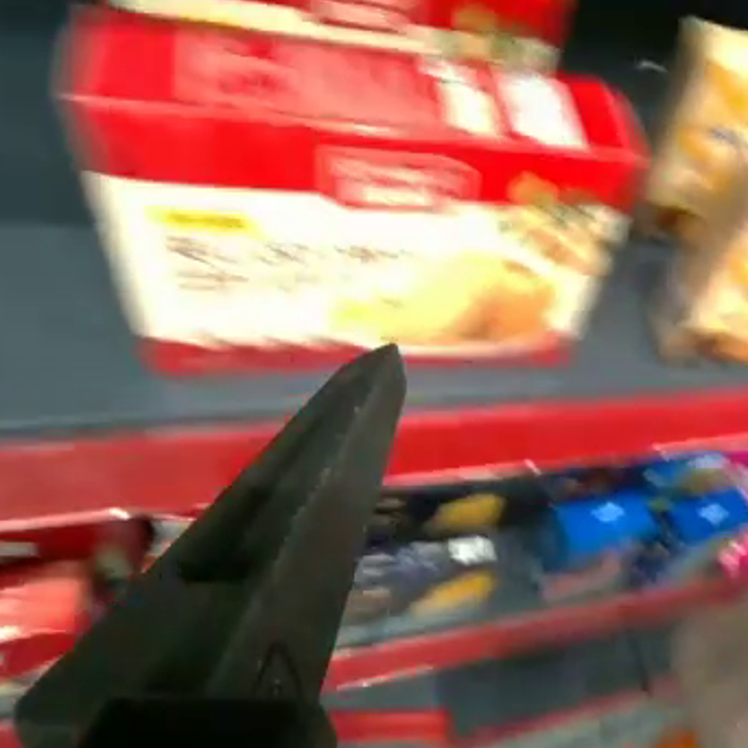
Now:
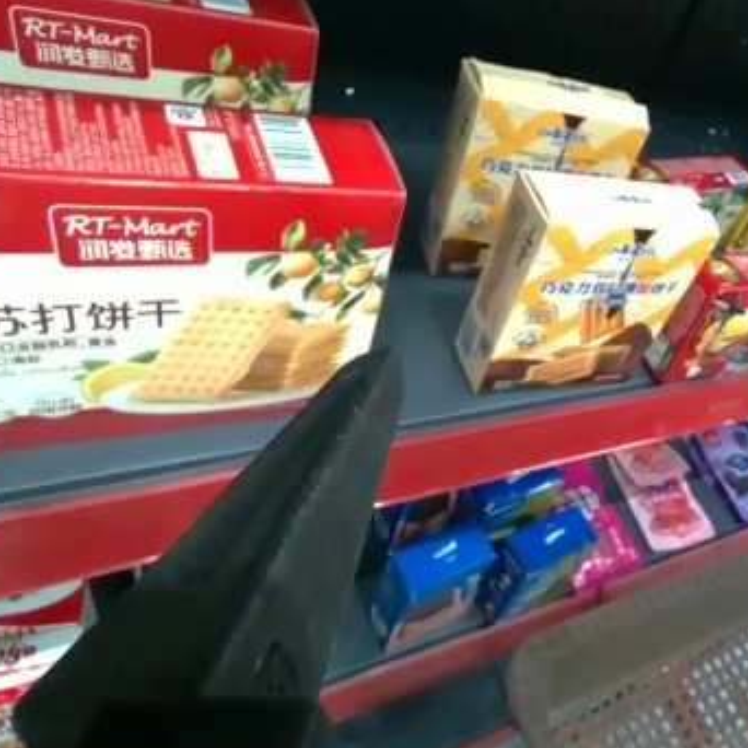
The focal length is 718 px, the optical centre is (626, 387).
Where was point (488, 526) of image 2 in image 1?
[653, 493]
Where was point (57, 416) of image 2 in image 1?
[304, 346]
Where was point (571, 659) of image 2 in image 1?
[733, 642]
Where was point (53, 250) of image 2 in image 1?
[319, 191]
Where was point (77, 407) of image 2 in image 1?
[320, 339]
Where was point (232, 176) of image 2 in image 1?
[479, 130]
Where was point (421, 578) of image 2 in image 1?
[580, 534]
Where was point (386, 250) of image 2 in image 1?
[610, 212]
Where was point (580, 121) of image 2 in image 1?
out of view
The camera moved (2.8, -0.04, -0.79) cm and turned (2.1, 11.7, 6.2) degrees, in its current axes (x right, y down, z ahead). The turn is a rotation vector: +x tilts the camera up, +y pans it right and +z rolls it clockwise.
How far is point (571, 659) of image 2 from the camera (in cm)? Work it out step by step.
Same point in image 1: (733, 642)
Lens distortion: small
With the camera's turn undone = (733, 642) rotated by (-2.1, -11.7, -6.2) degrees = (615, 663)
Parallax in x = 615 - 571 = 44 px
Pixels from centre = 615 - 626 = -11 px
Depth = (focal length * move right - pixels from centre * move ahead) / parallax = (718 * 2.8 - (-11) * (-0.79)) / 44 = (2010.4 - 8.69) / 44 = 2001.71 / 44 = 45.5 cm
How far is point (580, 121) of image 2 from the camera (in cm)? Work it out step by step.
Same point in image 1: out of view, so can't triangulate
Depth by eye ~ 45.2 cm
